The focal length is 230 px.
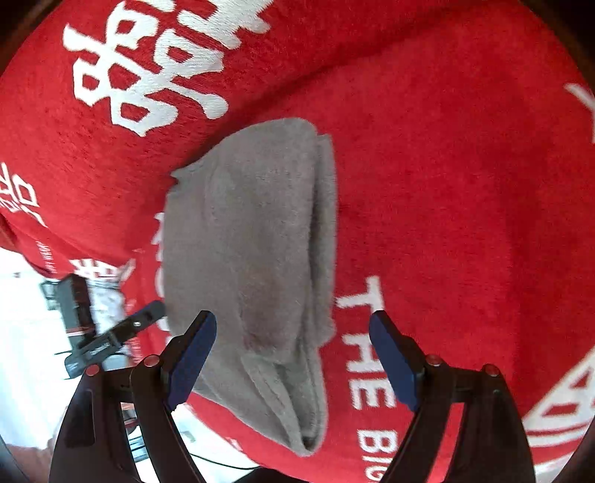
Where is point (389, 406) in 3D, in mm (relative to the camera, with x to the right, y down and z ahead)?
(72, 116, 133)

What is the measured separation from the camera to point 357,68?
0.497 feet

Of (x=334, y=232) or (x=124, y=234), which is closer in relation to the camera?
(x=334, y=232)

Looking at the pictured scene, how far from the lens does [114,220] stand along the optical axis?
343mm

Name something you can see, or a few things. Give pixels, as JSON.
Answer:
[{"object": "pale floor", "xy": [22, 334]}]

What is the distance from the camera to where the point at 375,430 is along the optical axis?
0.447 feet

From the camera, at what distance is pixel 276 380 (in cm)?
14.9

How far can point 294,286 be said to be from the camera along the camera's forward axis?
0.469 ft

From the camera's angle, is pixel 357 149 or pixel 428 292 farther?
pixel 357 149

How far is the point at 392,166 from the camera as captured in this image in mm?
146

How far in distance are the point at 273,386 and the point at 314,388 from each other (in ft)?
0.100

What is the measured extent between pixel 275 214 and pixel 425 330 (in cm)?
12.8

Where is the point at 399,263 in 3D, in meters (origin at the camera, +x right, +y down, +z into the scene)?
(0.070, 0.007, 0.142)

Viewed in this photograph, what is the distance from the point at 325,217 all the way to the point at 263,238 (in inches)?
1.83

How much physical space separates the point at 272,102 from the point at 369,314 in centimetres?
22.0

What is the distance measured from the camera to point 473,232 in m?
0.114

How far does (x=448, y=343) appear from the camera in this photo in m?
0.118

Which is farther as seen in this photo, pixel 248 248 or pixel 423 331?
pixel 248 248
